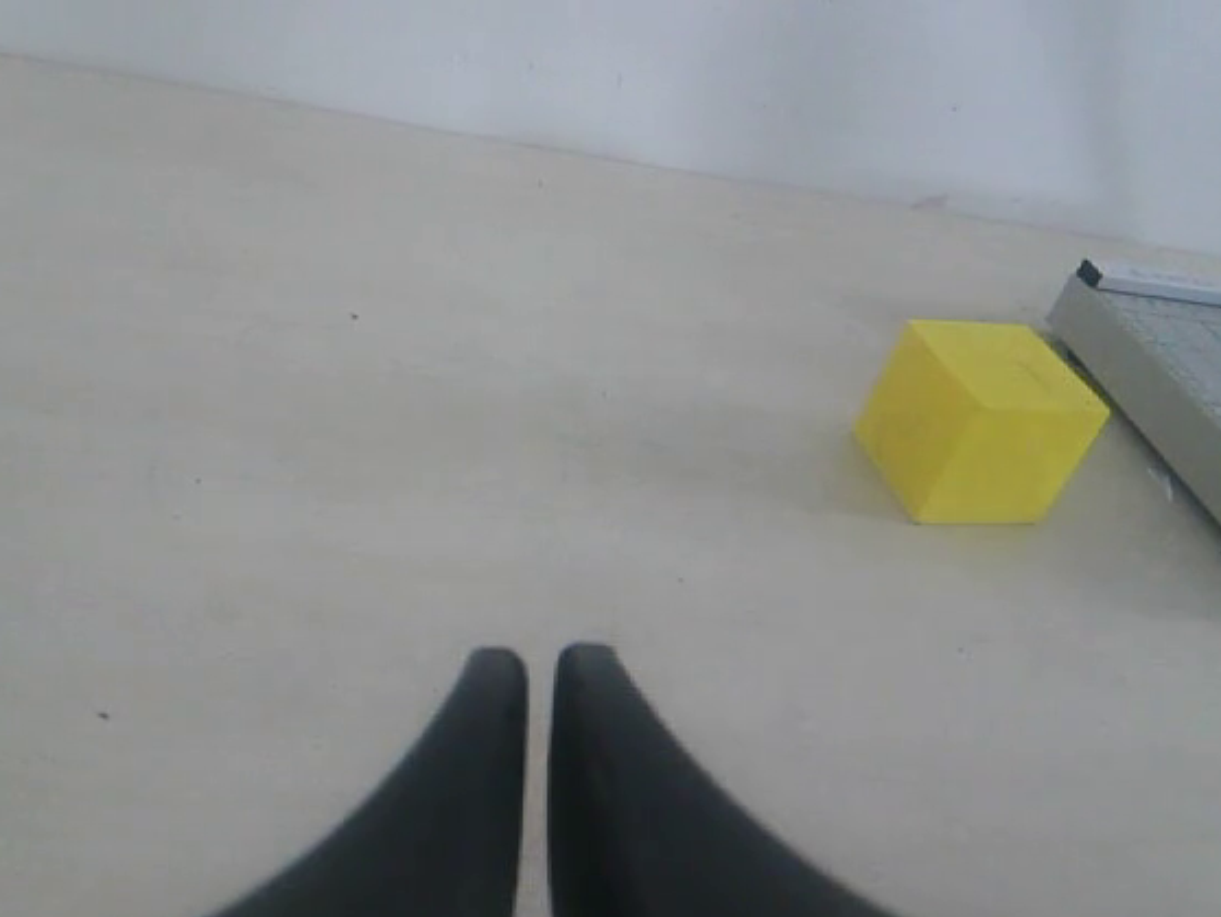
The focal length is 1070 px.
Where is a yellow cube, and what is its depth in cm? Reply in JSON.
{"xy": [979, 425], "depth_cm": 41.2}
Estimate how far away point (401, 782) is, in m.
0.083
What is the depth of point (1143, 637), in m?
0.410
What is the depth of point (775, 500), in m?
0.433
